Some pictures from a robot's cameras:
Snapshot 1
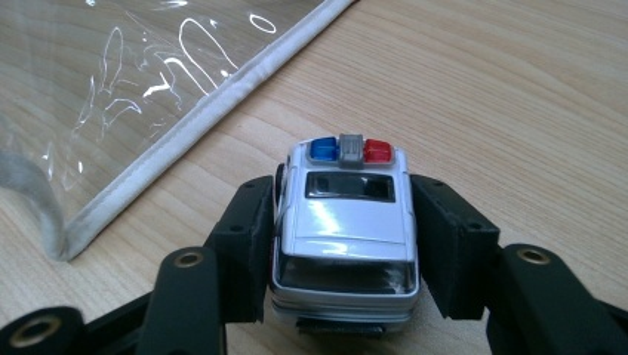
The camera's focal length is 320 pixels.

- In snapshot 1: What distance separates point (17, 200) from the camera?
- 12.2 cm.
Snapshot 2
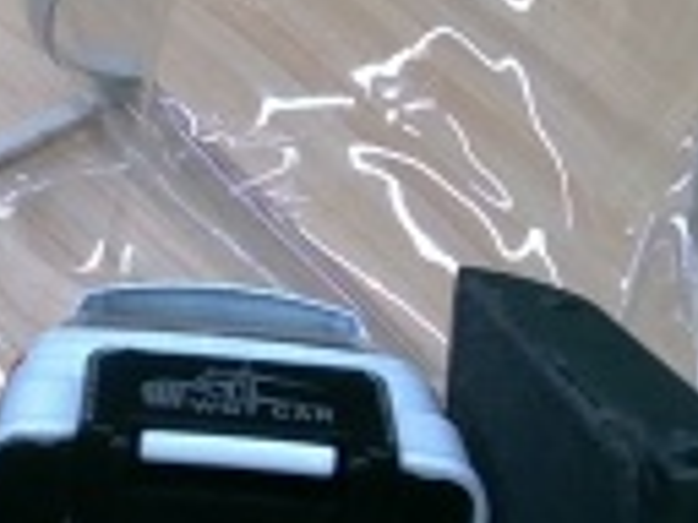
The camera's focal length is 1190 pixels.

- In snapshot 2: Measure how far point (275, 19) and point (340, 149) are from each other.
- 6.1 cm.
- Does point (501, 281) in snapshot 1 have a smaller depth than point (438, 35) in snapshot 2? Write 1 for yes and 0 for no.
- 1
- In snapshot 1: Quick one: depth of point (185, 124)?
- 13.2 cm.
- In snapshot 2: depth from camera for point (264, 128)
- 37.7 cm.
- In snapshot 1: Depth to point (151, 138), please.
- 13.8 cm.
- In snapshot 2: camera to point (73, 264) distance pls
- 32.7 cm.
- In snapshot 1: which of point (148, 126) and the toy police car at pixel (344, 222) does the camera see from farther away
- Point (148, 126).
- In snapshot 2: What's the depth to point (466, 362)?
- 10.3 cm.
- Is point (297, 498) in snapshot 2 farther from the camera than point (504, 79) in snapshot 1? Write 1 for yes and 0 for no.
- 0
